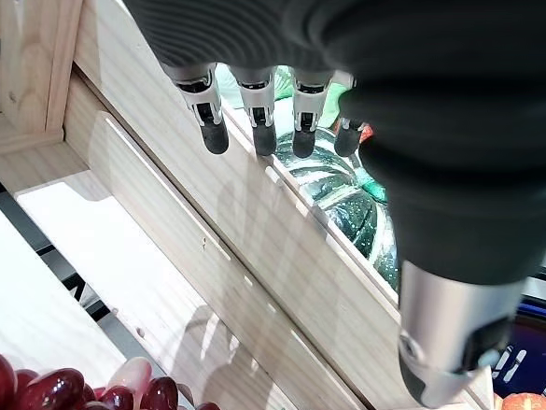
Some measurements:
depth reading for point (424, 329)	6.8cm
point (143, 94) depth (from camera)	22.2cm
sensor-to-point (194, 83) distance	11.8cm
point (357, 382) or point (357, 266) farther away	point (357, 382)
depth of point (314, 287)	19.9cm
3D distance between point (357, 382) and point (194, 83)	21.8cm
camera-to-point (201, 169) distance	22.0cm
